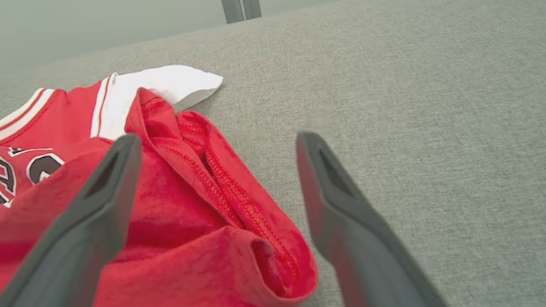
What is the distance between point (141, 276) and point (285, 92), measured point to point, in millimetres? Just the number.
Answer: 199
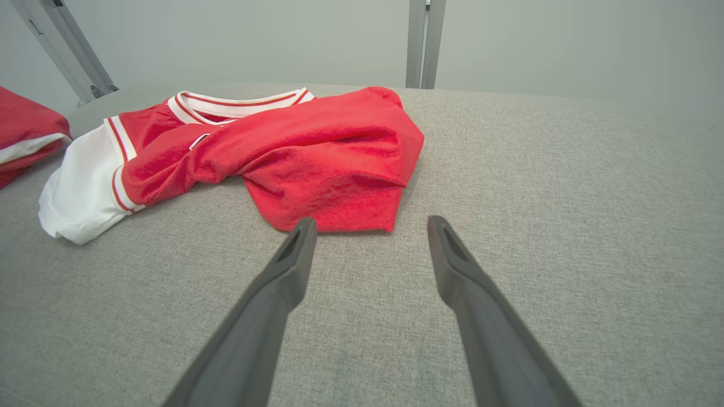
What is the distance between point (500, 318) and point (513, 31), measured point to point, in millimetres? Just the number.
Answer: 741
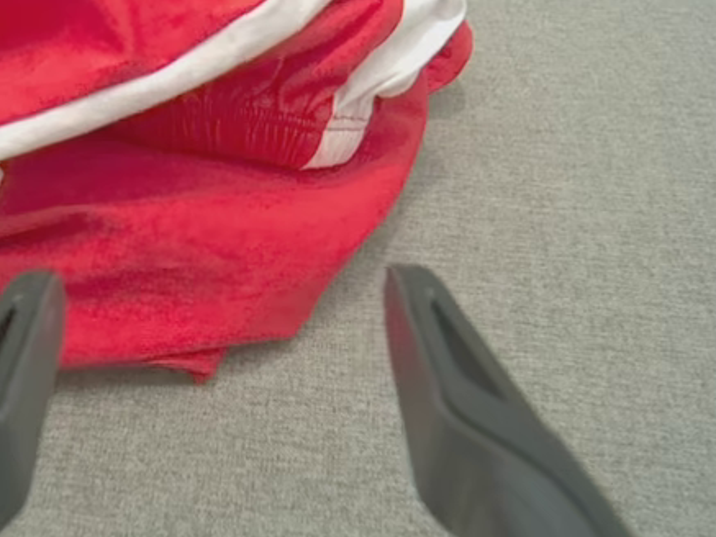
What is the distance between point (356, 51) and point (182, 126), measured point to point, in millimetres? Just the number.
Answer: 54
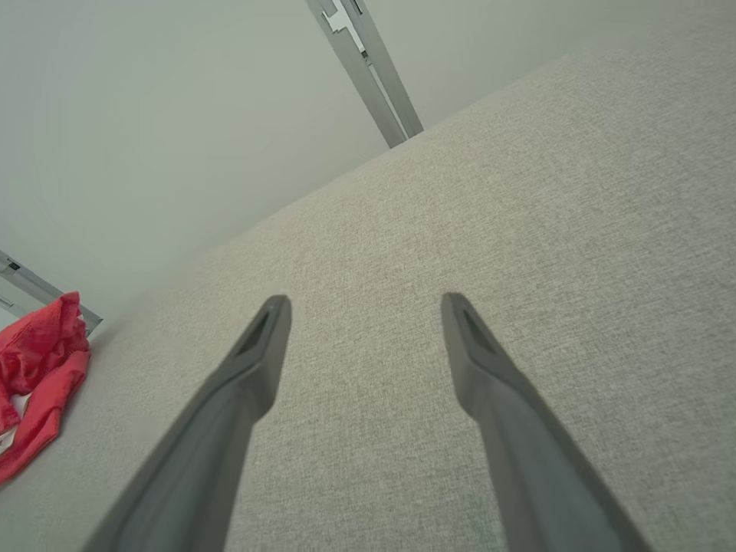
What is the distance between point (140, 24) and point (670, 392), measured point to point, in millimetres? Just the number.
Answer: 837
